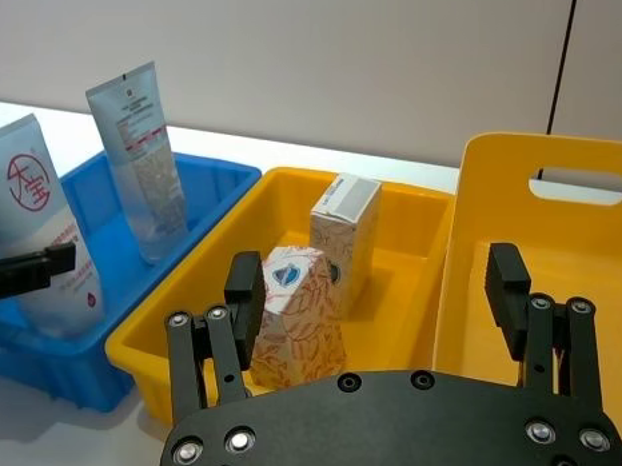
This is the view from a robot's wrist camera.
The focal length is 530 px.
### For the log: distance between point (613, 231) and point (58, 30), in cm? Reply in plain English.
About 70.0 cm.

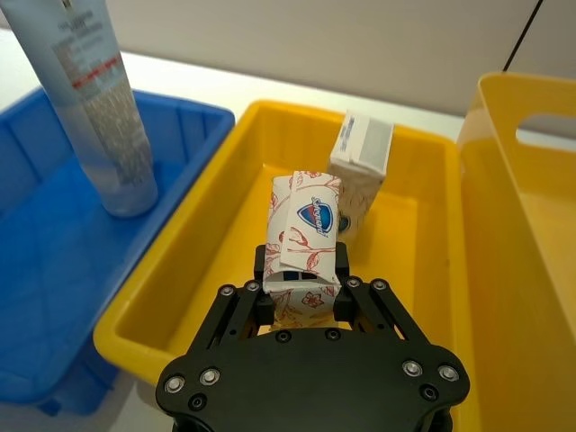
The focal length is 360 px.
### For the log: distance between the carton at (306, 243) and point (260, 392), in cm? Reply in plain English.
About 6.2 cm.

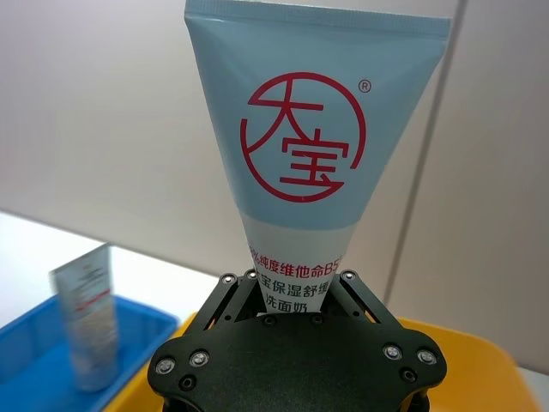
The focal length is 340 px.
### For the log: distance between point (272, 398) and the pale-blue tube at (304, 147), in cm? Reply in plain English.
About 7.1 cm.

